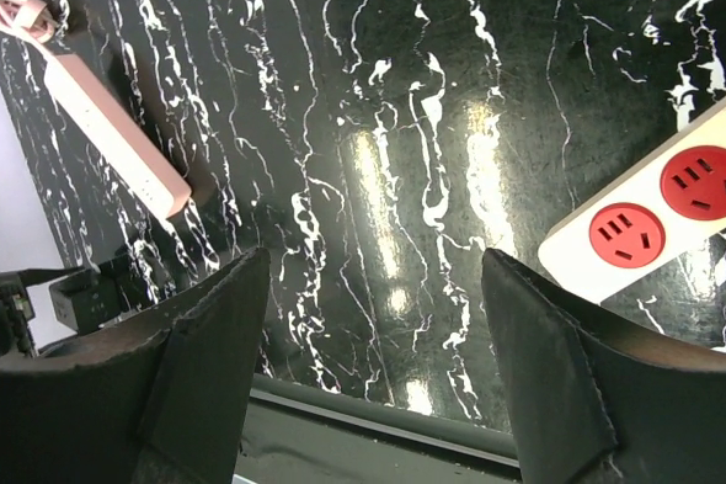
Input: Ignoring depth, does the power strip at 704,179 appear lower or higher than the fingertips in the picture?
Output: higher
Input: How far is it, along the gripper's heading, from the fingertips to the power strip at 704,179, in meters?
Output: 0.069 meters
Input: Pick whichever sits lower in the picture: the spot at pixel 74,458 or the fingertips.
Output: the spot at pixel 74,458
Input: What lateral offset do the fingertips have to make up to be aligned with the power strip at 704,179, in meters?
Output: 0.156 meters to the right
